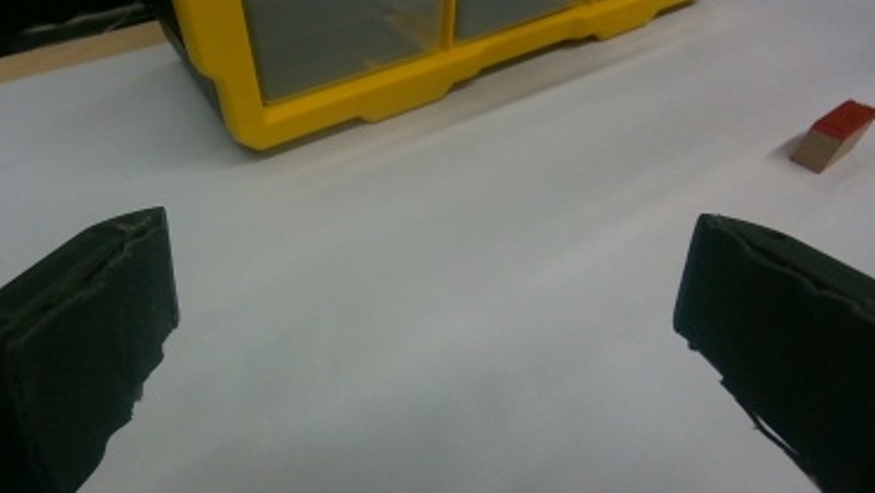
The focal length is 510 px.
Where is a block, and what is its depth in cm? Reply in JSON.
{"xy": [833, 134], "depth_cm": 24.3}
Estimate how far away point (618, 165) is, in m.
0.267
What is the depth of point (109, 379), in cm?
6.8
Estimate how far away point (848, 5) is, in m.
0.396
